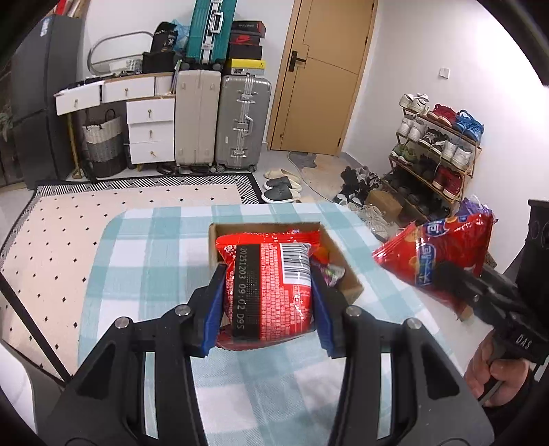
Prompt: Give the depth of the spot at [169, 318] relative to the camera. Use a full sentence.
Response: The spot at [169, 318] lies at roughly 0.068 m from the camera.

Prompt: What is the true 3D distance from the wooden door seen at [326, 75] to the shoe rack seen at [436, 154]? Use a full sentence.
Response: In the real scene, the wooden door seen at [326, 75] and the shoe rack seen at [436, 154] are separated by 1.431 m, point to point.

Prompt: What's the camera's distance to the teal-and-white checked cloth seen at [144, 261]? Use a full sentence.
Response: The estimated depth of the teal-and-white checked cloth seen at [144, 261] from the camera is 0.363 m.

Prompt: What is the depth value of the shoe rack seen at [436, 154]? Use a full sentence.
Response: Seen from the camera, the shoe rack seen at [436, 154] lies at a depth of 1.074 m.

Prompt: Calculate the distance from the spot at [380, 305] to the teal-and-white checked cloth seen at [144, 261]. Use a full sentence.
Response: The teal-and-white checked cloth seen at [144, 261] lies at a distance from the spot at [380, 305] of about 0.495 m.

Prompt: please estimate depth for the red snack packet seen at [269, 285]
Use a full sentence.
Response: In camera coordinates, the red snack packet seen at [269, 285] has a depth of 0.092 m.

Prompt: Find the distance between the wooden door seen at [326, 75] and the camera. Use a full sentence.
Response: The scene depth at the wooden door seen at [326, 75] is 1.840 m.

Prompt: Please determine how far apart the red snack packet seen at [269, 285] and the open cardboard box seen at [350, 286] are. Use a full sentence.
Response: The actual distance between the red snack packet seen at [269, 285] and the open cardboard box seen at [350, 286] is close to 0.240 m.

